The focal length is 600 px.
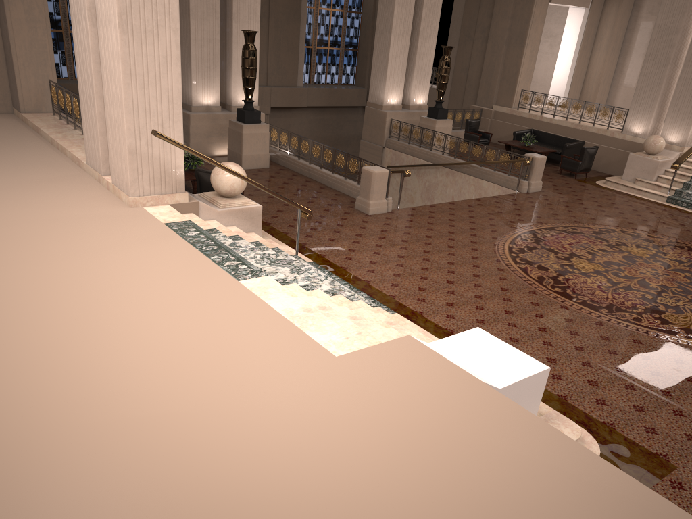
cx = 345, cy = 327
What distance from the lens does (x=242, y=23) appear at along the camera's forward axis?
13.6m

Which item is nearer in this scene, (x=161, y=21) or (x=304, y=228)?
(x=161, y=21)

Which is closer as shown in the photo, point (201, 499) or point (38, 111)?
point (201, 499)

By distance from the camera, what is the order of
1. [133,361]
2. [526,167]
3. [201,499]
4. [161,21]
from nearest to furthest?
[201,499], [133,361], [161,21], [526,167]

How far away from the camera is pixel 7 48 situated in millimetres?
10792

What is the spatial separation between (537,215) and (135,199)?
27.2ft

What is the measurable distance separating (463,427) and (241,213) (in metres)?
5.29

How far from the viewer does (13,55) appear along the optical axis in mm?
10645

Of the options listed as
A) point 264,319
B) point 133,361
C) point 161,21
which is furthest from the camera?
point 161,21

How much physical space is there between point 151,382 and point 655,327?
6.71 meters

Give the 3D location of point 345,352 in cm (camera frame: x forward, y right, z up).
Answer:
(463, 0, -19)

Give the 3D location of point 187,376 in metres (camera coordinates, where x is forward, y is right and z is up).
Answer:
(4.14, -1.10, -0.34)

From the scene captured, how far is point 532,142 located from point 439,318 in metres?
11.5

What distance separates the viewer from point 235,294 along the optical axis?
17.6ft

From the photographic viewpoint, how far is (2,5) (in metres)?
10.4

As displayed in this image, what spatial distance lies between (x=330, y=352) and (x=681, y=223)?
443 inches

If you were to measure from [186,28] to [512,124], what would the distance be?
10622 mm

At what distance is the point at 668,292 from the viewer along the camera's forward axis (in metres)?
9.10

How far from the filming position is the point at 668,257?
34.9 ft

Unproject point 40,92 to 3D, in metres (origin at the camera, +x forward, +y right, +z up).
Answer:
(11.12, -5.71, 4.40)

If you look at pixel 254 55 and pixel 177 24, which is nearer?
pixel 177 24

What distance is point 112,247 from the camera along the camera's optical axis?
19.9 ft

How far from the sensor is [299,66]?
22.3m
